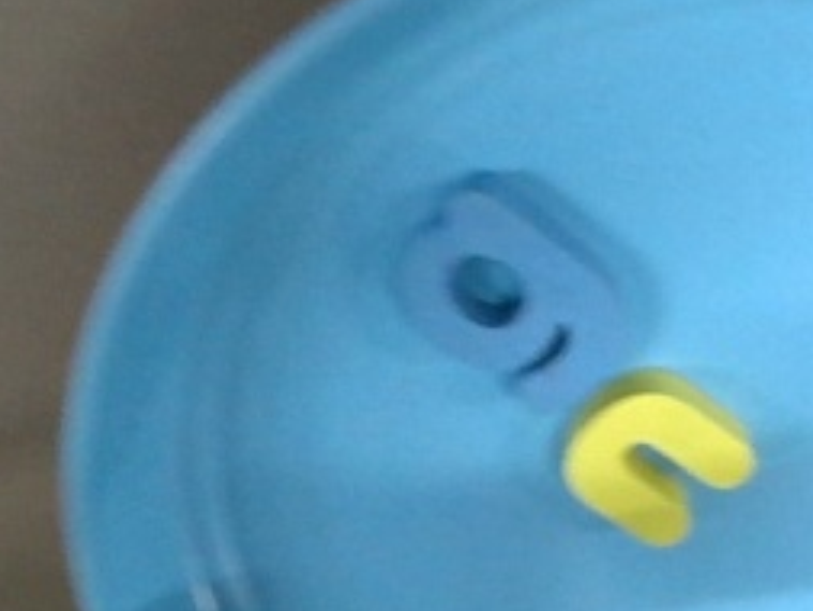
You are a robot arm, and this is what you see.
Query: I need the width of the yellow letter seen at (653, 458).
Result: 1.0 in
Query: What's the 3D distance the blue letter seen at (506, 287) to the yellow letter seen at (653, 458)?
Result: 1.4 in
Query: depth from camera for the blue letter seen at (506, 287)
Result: 7.0 in
